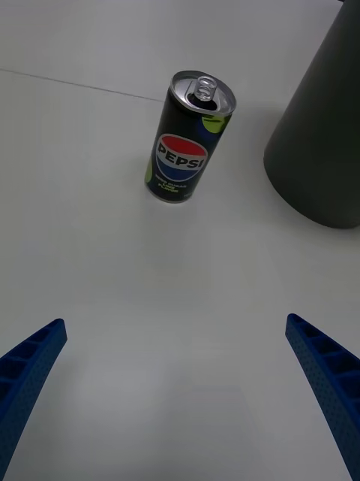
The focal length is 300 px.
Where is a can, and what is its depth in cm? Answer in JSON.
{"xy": [187, 137], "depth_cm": 22.7}
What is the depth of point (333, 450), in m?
0.221
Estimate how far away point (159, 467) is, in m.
0.186
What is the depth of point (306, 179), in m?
0.313
